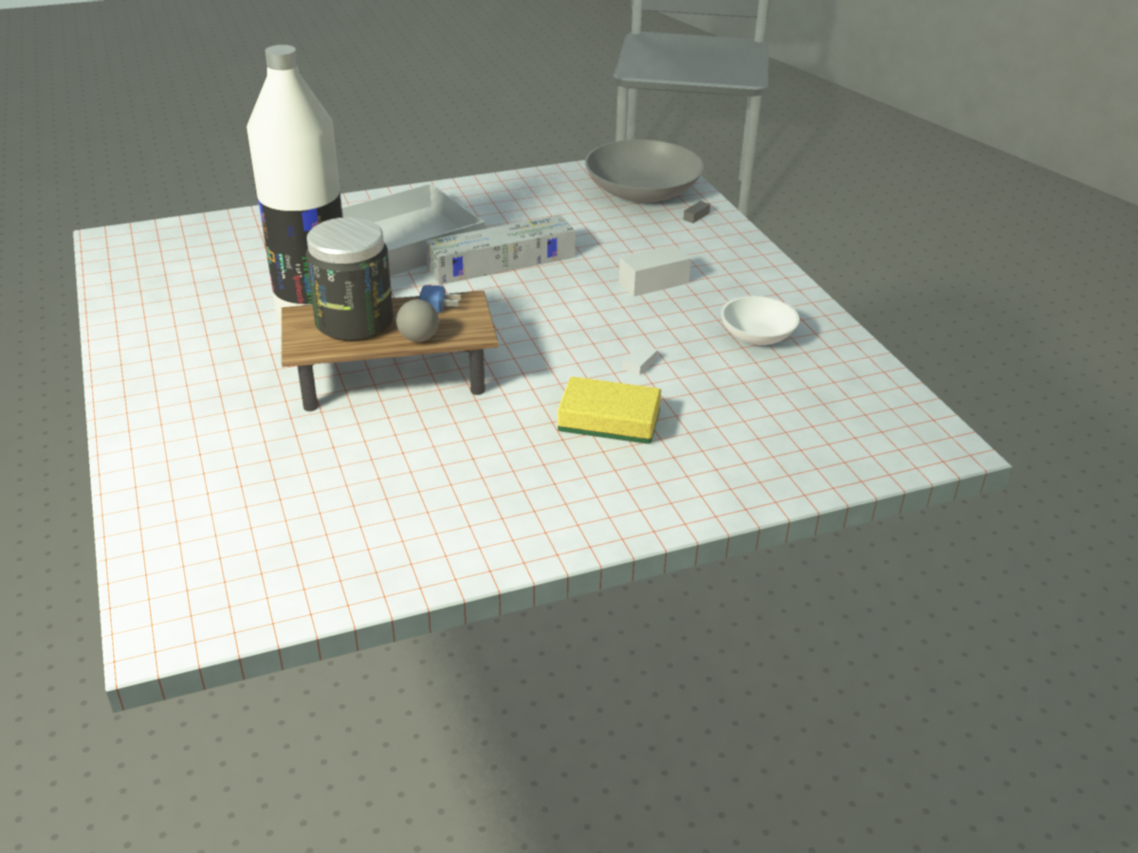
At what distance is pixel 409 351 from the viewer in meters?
1.186

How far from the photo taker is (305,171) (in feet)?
3.982

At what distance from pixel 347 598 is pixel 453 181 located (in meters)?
0.827

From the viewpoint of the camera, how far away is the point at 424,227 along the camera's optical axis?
153.6 centimetres

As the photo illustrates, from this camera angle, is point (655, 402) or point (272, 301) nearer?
point (655, 402)

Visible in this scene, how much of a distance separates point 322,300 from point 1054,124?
3.424 meters

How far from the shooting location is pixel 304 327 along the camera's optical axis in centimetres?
121.5

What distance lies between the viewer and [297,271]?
50.37 inches

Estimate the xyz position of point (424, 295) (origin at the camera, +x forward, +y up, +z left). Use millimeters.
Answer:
(1230, 138, 152)

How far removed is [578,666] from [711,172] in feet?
7.273

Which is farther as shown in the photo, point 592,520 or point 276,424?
point 276,424

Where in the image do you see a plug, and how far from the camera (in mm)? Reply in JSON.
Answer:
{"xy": [438, 297], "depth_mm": 1229}

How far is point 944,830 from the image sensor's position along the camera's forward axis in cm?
189.7

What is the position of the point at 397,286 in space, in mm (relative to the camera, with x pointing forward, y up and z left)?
(1419, 170, 208)

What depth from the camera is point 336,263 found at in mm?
1138

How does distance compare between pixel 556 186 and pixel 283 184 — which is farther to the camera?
pixel 556 186

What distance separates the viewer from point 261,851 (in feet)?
6.051

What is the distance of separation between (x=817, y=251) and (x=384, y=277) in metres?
2.507

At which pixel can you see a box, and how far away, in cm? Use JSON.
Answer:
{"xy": [500, 249], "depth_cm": 143.1}
